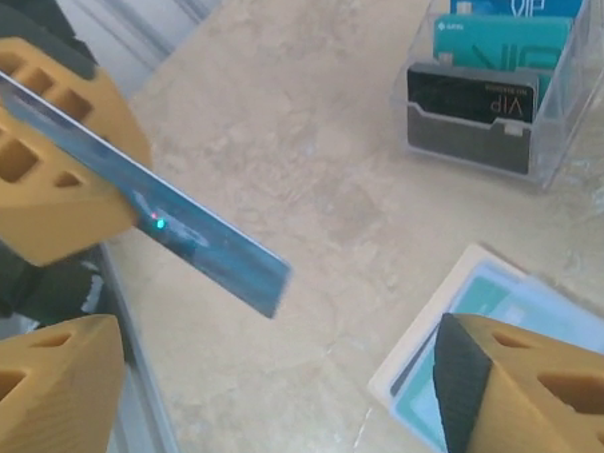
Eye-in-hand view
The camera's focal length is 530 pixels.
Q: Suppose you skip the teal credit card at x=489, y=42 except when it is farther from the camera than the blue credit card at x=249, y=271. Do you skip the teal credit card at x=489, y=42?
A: No.
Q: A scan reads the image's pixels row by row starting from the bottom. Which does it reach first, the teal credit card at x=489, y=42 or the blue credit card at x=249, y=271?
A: The blue credit card.
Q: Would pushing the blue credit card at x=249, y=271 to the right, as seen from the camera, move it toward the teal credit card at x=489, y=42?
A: Yes.
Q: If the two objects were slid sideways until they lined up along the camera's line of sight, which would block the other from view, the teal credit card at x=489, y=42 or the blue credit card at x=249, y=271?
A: The blue credit card.
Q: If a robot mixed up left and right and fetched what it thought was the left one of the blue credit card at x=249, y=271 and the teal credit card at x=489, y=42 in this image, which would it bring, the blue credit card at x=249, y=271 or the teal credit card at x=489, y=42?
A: The teal credit card.
